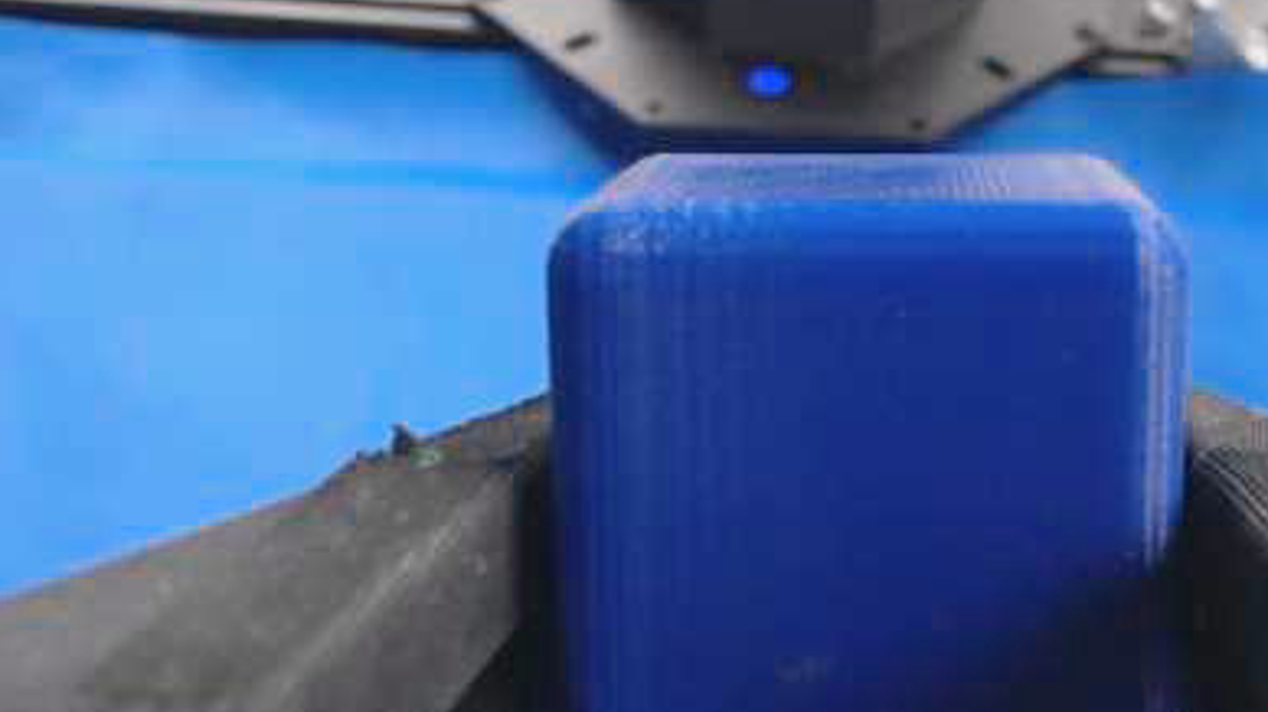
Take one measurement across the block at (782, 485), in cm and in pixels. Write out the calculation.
True size ~ 4.2 cm
Opposite edges: (550, 485), (1184, 485)
Size in pixels = 1184 - 550 = 634 px
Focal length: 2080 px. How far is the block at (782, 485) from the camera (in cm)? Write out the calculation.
Depth = focal length * true size / size in pixels = 2080 * 4.2 / 634 = 13.8 cm
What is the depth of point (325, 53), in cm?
63.6
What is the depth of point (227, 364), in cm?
54.9
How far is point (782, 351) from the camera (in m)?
0.135
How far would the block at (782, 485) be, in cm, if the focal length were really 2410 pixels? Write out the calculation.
Depth = focal length * true size / size in pixels = 2410 * 4.2 / 634 = 16.0 cm
